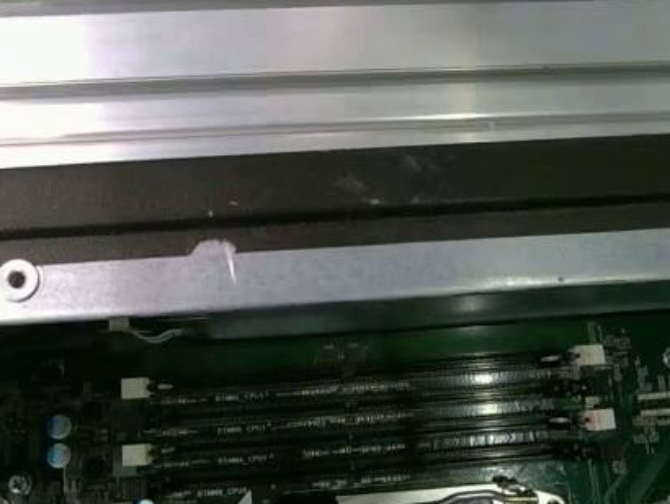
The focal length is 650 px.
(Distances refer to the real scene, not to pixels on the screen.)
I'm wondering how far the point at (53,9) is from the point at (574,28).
21.8 centimetres
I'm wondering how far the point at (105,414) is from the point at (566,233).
17.3 centimetres
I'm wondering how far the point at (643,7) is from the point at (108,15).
22.6 centimetres
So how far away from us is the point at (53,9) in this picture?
25.7 centimetres
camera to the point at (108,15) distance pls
26.0 centimetres
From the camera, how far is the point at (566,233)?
8.2 centimetres
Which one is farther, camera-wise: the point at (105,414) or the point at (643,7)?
the point at (643,7)
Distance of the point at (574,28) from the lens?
28.7 centimetres
